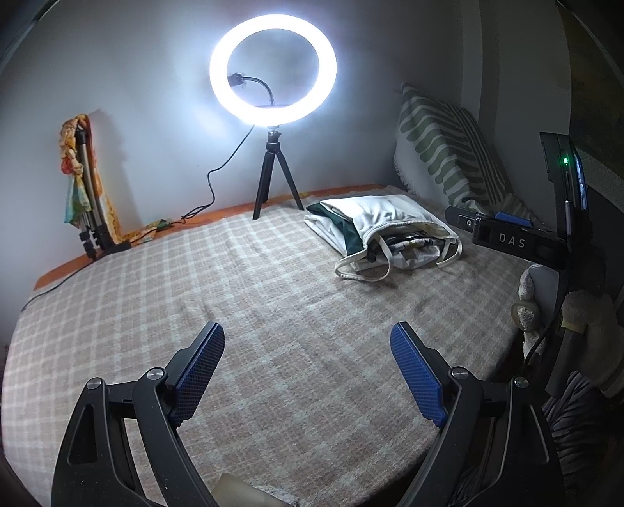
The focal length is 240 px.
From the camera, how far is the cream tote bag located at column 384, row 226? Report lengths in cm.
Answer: 38.4
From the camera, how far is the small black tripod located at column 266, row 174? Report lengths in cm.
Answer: 50.5
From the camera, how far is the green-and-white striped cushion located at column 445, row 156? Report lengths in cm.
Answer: 64.4
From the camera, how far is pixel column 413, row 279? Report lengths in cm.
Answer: 36.0
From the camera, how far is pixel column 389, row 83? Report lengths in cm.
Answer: 62.2
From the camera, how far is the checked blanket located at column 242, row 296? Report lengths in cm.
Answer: 31.7
